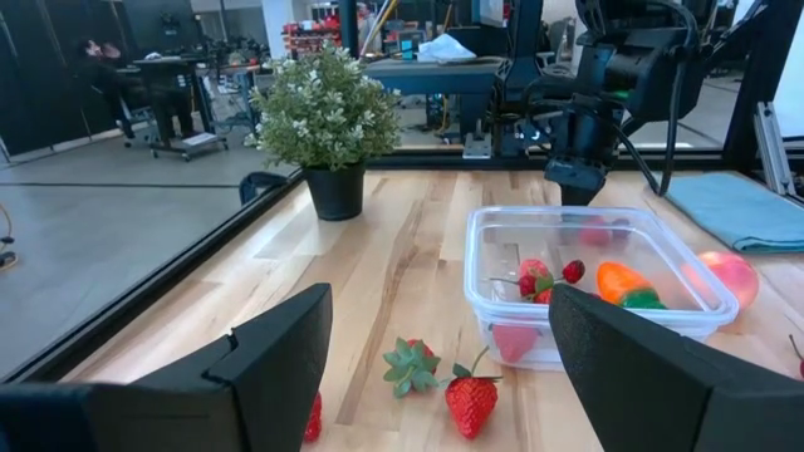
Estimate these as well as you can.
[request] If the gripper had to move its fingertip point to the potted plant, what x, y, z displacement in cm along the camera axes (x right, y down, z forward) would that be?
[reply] (-9.8, -13.7, 35.7)
